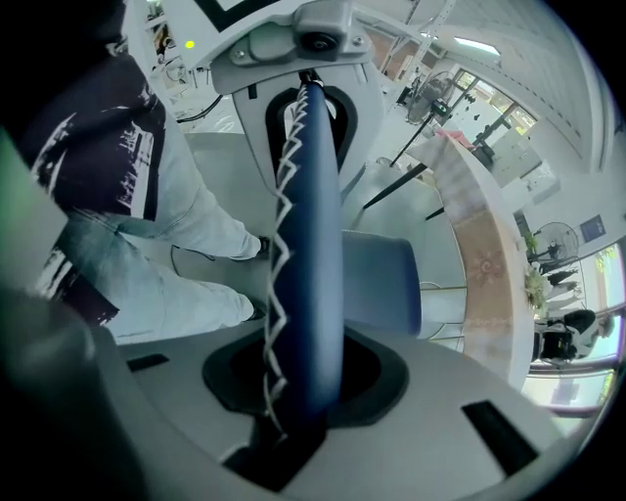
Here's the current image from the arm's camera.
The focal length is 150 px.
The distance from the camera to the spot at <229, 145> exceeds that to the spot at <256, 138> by 95.0cm.
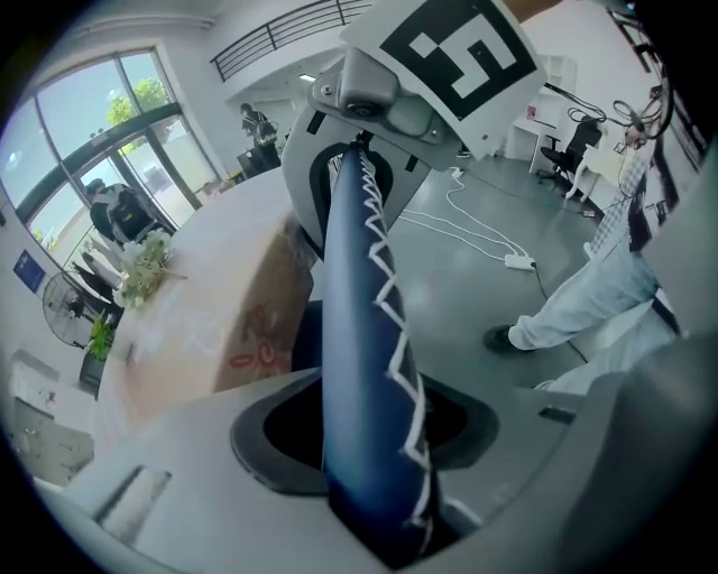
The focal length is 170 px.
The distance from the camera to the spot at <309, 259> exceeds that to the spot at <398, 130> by 25.4cm.
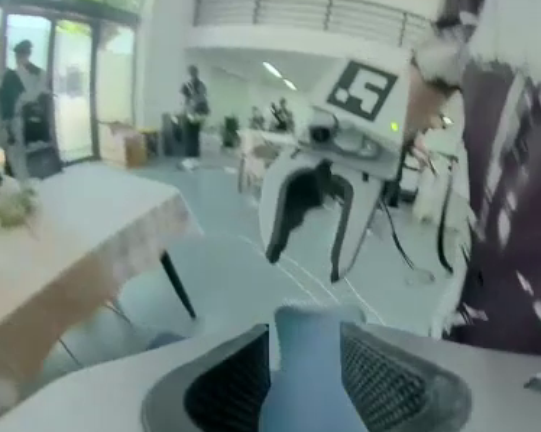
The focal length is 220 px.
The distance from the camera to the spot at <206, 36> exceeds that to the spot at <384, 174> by 392.8cm.
